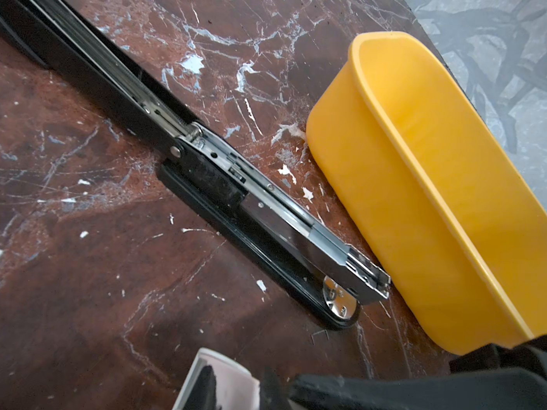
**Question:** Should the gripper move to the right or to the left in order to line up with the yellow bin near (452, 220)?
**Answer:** Right.

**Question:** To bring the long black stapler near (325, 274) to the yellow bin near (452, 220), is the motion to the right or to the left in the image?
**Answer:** Right.

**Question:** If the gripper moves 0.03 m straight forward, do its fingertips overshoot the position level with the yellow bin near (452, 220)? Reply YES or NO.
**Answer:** NO.

